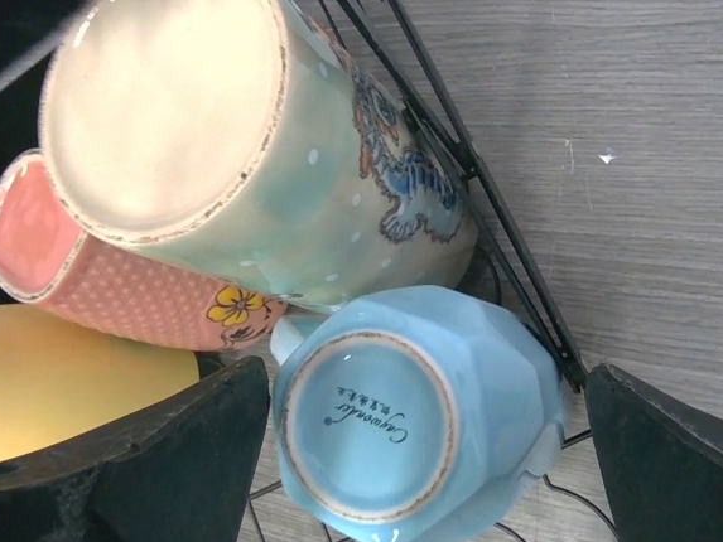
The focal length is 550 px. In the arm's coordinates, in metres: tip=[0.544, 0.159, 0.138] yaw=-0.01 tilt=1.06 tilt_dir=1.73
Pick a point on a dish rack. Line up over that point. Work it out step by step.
Dish rack: at (515, 280)
Going straight down, the gripper lands at: (425, 375)
Offset right in the picture ≈ 0.012 m
Offset up in the picture ≈ 0.047 m
Picture right, in the arm's axes = (cos(yaw), sin(yaw)) = (cos(-0.01), sin(-0.01)) = (1.000, -0.010)
Picture up, in the arm's axes = (-sin(yaw), cos(yaw)) = (0.010, 1.000)
Move = offset right × picture right + offset up × picture up = 0.012 × (1.000, -0.010) + 0.047 × (0.010, 1.000) = (0.012, 0.047) m
New position = tip + move = (0.544, 0.159) + (0.012, 0.047) = (0.556, 0.206) m
Distance to move = √(0.012² + 0.047²) = 0.049 m
Lined up before moving (within 0.02 m)? 0.049 ≥ 0.02, so no
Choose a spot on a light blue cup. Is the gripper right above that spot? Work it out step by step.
Light blue cup: at (418, 410)
Going straight down, the gripper lands at: (425, 375)
Offset right in the picture ≈ 0.003 m
Offset up in the picture ≈ -0.009 m
Picture right, in the arm's axes = (cos(yaw), sin(yaw)) = (cos(-0.01), sin(-0.01)) = (1.000, -0.010)
Picture up, in the arm's axes = (-sin(yaw), cos(yaw)) = (0.010, 1.000)
Move = offset right × picture right + offset up × picture up = 0.003 × (1.000, -0.010) + (-0.009) × (0.010, 1.000) = (0.003, -0.009) m
New position = tip + move = (0.544, 0.159) + (0.003, -0.009) = (0.547, 0.150) m
Distance to move = √(0.003² + (-0.009)²) = 0.009 m
Lined up (within 0.02 m)? 0.009 < 0.02, so yes
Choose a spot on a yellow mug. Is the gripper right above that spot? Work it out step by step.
Yellow mug: at (24, 378)
Going straight down, the gripper lands at: (425, 375)
Offset right in the picture ≈ -0.161 m
Offset up in the picture ≈ 0.000 m
Picture right, in the arm's axes = (cos(yaw), sin(yaw)) = (cos(-0.01), sin(-0.01)) = (1.000, -0.010)
Picture up, in the arm's axes = (-sin(yaw), cos(yaw)) = (0.010, 1.000)
Move = offset right × picture right + offset up × picture up = -0.161 × (1.000, -0.010) + 0.000 × (0.010, 1.000) = (-0.161, 0.002) m
New position = tip + move = (0.544, 0.159) + (-0.161, 0.002) = (0.383, 0.161) m
Distance to move = √((-0.161)² + 0.002²) = 0.161 m
Lined up (within 0.02 m)? 0.161 ≥ 0.02, so no
